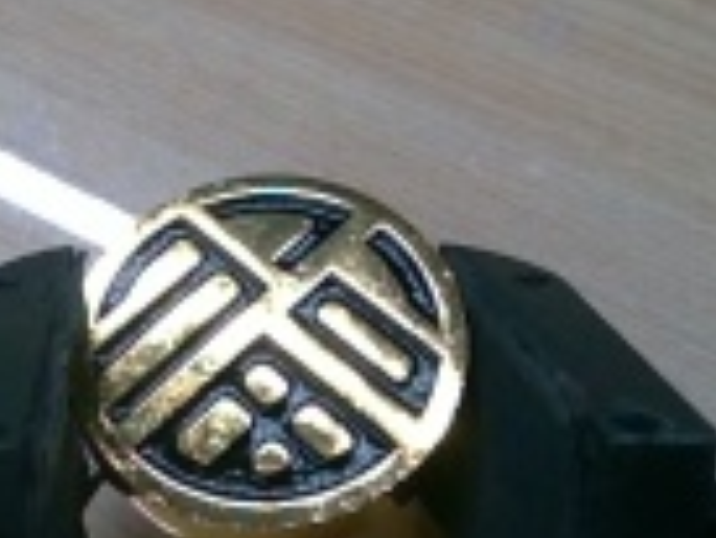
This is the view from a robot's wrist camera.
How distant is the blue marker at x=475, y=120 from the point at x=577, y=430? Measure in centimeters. I don't see any blue marker in this image.
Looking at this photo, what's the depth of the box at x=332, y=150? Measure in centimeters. I can't tell, because I don't see any box.
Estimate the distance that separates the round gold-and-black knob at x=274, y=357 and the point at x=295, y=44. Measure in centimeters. Around 6.6 centimetres.
